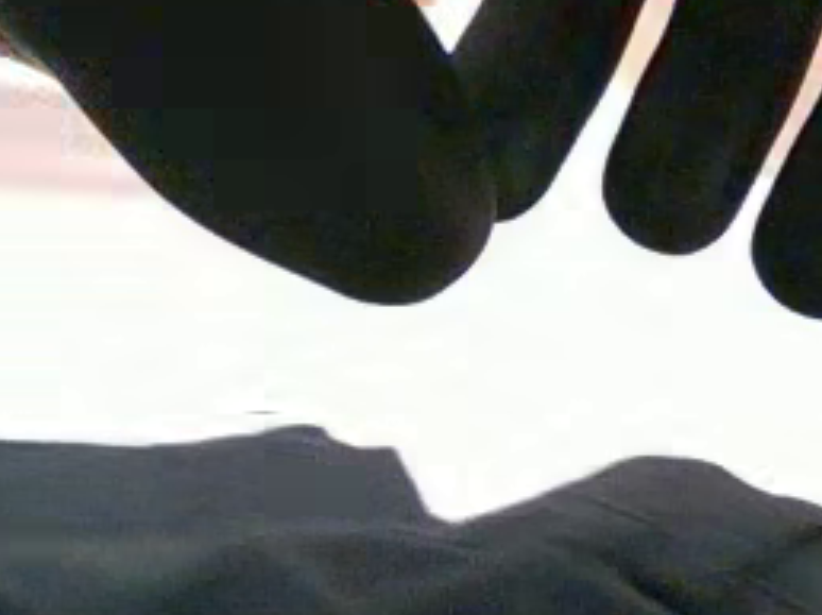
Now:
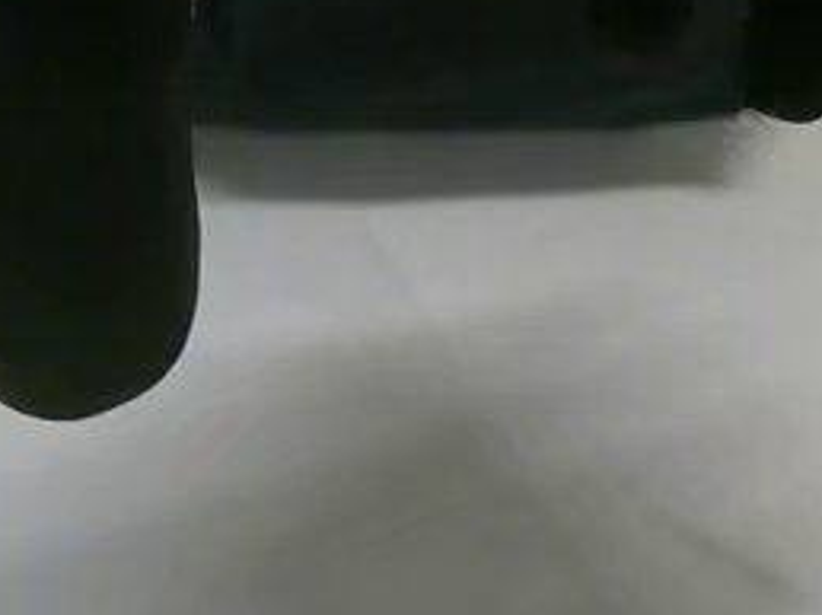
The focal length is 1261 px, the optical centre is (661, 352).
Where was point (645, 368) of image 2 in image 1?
out of view
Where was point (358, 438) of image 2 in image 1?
out of view
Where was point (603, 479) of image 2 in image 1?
out of view
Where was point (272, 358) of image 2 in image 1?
out of view
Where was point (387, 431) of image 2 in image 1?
out of view
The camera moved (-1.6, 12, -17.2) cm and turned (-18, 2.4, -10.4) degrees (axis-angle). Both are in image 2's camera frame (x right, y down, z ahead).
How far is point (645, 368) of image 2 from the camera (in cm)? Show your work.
Same point in image 1: out of view, so can't triangulate
Depth by eye ≈ 28.9 cm
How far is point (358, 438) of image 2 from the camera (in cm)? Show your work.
Same point in image 1: out of view, so can't triangulate
Depth by eye ≈ 22.8 cm
